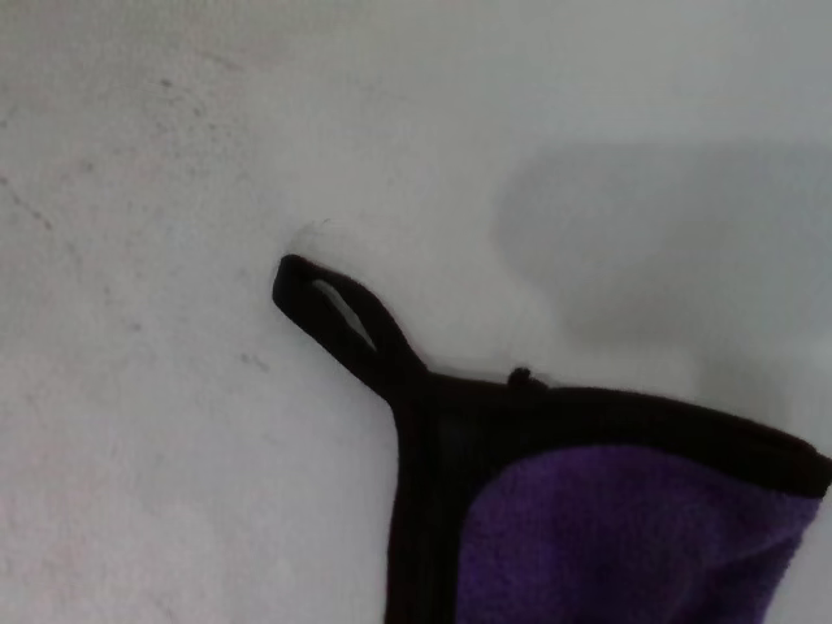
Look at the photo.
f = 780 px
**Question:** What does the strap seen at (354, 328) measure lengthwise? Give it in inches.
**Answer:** ~1.9 in

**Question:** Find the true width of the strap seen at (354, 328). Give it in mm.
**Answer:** ~20 mm

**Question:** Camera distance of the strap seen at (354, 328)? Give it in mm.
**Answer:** ~209 mm

